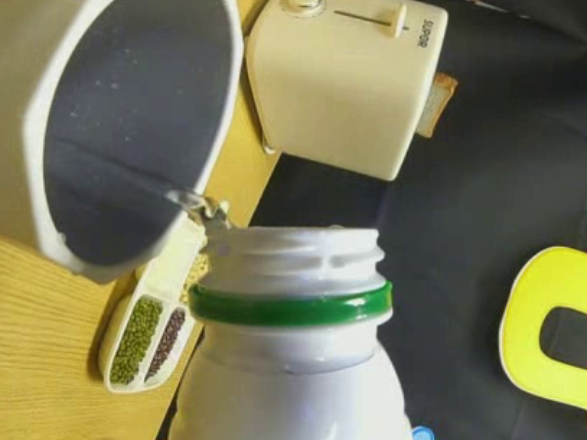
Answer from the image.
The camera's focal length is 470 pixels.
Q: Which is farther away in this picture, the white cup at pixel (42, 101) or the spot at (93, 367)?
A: The spot at (93, 367).
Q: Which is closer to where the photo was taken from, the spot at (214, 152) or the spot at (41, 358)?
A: The spot at (214, 152).
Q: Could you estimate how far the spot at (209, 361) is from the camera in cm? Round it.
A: 9 cm.
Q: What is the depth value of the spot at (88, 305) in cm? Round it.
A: 32 cm.
